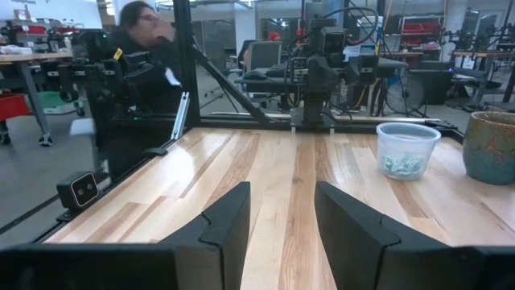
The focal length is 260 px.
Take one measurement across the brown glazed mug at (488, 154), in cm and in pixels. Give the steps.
Physical size ≈ 13.7 cm
Opposite edges: (488, 111), (488, 183)
Apparent size = 183 − 111 = 72 px
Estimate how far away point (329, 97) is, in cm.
71.1
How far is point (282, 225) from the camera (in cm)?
37.4
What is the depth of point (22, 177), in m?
2.27
